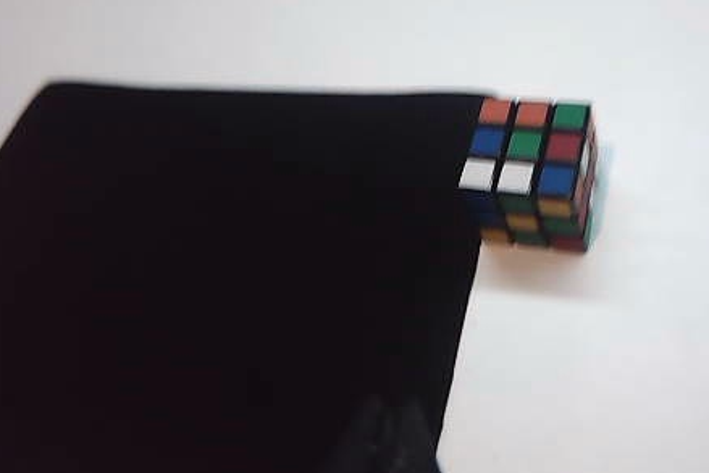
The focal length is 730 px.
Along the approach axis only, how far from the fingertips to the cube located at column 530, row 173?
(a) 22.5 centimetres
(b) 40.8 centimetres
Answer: a
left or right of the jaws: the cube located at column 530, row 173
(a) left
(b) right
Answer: b
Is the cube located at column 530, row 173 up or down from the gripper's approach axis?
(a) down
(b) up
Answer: a
